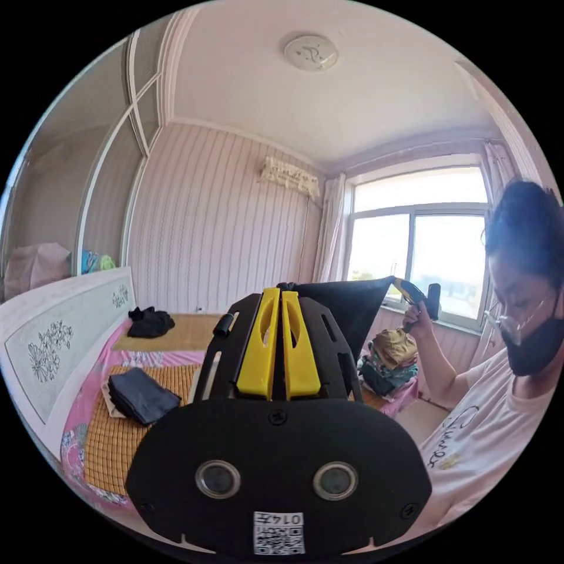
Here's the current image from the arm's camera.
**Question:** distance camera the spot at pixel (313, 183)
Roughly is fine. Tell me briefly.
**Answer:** Around 8 feet.

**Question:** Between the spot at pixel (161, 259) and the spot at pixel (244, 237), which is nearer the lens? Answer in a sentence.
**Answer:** The spot at pixel (161, 259) is the nearer one.

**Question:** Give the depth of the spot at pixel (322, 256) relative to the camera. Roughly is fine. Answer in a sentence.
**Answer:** It's 10 feet away.

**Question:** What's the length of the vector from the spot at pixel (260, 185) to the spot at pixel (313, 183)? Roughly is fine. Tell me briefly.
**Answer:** Approximately 3 feet.

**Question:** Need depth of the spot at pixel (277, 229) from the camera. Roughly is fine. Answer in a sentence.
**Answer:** The camera is 9 feet from the spot at pixel (277, 229).

